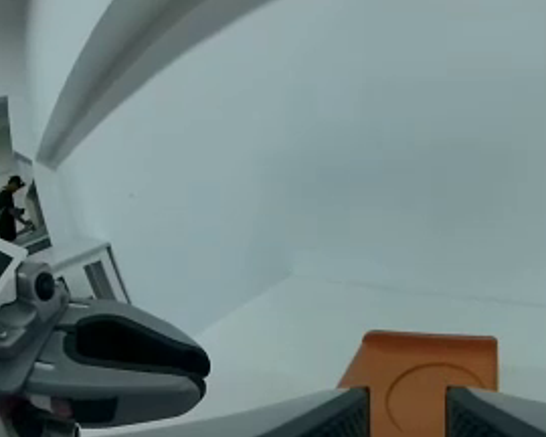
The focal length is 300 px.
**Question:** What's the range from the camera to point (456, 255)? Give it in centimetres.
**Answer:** 41.2

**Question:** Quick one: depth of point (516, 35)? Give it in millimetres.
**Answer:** 270

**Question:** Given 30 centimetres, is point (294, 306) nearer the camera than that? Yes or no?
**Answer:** no

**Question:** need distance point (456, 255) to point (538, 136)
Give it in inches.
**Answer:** 8.8

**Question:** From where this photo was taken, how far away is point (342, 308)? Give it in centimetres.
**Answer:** 52.9

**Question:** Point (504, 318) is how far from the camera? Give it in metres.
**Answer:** 0.337

